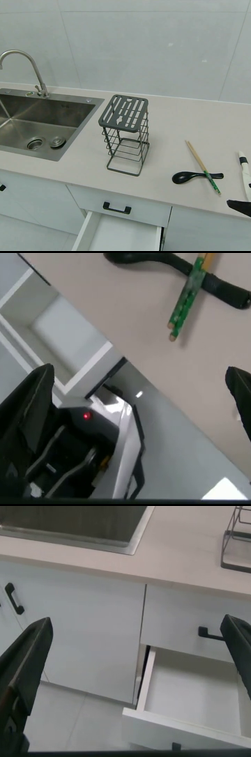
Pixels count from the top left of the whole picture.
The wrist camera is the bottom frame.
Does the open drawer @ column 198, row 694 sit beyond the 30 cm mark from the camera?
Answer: yes
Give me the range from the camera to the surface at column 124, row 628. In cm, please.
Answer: 55.5 cm, roughly.
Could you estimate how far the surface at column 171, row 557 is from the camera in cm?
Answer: The depth is 45.3 cm.
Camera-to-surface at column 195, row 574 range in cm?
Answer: I'd say 41.8 cm.
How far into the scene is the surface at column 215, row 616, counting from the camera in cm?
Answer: Estimated at 45.9 cm.
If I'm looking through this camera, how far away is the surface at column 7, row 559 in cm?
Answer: I'd say 45.3 cm.
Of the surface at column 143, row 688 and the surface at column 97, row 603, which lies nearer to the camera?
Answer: The surface at column 97, row 603 is in front.
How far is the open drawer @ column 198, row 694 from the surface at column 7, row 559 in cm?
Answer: ~62.3 cm
